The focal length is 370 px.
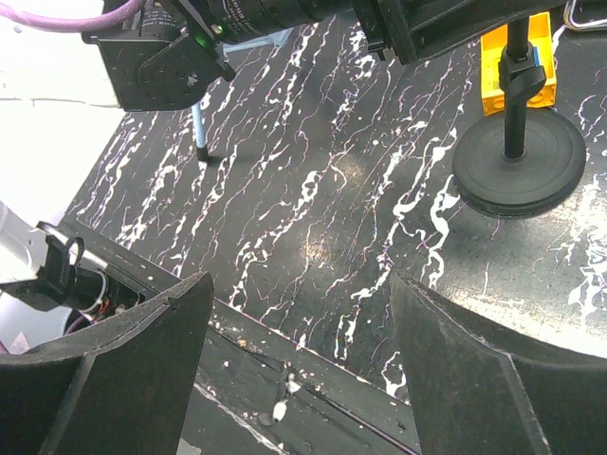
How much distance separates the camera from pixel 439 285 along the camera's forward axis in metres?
0.358

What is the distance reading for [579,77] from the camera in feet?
1.223

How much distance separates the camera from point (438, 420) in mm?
97

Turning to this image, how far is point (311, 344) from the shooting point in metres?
0.396

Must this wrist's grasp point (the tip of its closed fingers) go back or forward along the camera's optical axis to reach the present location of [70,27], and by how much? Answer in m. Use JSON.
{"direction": "forward", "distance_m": 0.077}

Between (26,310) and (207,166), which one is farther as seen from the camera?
(26,310)

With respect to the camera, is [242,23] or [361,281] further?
[361,281]

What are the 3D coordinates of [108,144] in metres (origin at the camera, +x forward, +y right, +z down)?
(0.779, -0.413, -0.183)

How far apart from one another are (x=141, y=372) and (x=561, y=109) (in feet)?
1.435

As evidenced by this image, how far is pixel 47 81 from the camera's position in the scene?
249mm

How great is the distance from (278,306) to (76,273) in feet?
1.050

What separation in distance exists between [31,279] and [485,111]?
57.0cm

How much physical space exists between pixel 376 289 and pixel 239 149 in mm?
317

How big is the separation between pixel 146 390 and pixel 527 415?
0.081 m

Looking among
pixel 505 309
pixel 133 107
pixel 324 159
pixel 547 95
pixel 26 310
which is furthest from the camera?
pixel 26 310

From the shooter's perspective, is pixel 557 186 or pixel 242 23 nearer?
pixel 242 23

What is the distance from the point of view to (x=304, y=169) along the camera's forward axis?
49.7cm

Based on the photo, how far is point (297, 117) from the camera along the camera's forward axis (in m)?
0.543

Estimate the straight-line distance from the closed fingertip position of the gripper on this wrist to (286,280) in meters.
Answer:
0.296

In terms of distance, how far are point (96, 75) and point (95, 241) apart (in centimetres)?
49.6

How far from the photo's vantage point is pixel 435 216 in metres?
0.387

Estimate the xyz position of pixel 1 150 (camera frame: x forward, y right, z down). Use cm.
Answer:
(68.9, -56.8, -15.2)

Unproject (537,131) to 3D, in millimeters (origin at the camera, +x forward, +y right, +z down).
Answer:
(351, 222, -95)

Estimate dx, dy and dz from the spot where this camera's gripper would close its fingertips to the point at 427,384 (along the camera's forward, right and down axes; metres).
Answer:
(-0.043, 0.037, 0.024)

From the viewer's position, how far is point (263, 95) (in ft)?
1.969

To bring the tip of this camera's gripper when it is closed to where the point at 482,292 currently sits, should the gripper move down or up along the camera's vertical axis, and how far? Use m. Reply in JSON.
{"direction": "down", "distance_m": 0.036}

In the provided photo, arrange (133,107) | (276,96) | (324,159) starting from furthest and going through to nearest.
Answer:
1. (276,96)
2. (324,159)
3. (133,107)
